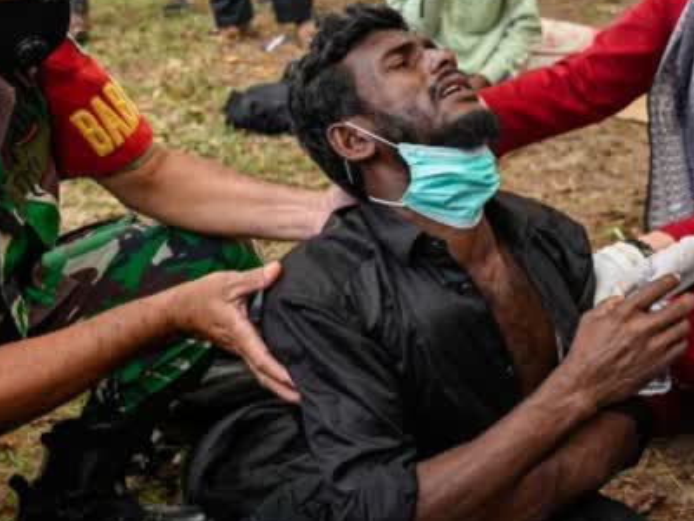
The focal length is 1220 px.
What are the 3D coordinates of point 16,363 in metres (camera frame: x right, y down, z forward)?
(-0.62, 0.19, 2.38)

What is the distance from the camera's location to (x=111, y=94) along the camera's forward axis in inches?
115

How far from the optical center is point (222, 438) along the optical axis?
292 centimetres

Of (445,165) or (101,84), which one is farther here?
(101,84)

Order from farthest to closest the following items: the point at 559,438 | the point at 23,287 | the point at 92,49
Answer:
the point at 92,49 → the point at 23,287 → the point at 559,438

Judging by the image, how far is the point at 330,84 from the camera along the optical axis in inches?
92.5

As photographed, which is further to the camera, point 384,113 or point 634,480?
point 634,480

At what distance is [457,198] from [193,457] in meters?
1.05

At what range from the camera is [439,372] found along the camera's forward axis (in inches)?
90.0

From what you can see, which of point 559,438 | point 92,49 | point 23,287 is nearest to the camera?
point 559,438

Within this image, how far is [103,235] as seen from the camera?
3104 mm

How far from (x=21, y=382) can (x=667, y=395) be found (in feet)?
5.27

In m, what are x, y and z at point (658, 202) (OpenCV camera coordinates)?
(0.88, -0.16, 3.40)

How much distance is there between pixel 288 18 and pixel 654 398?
14.2ft

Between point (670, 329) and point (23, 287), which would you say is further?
point (23, 287)

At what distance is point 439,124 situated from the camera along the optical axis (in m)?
2.29

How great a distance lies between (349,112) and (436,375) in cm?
53

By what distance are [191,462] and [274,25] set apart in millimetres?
4789

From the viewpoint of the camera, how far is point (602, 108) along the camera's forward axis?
3391 mm

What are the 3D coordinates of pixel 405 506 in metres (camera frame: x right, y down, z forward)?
(0.10, 0.41, 2.07)

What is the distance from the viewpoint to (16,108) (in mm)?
2652

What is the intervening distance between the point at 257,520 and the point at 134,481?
0.58 metres

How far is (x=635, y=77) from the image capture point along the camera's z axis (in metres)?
3.35
